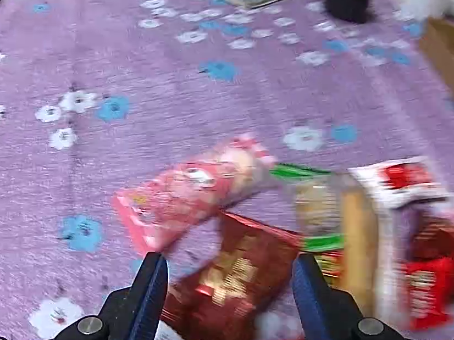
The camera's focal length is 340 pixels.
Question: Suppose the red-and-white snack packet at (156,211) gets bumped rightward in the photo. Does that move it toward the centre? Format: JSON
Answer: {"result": "yes"}

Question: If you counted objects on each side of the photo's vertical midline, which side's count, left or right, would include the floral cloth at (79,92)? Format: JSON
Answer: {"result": "left"}

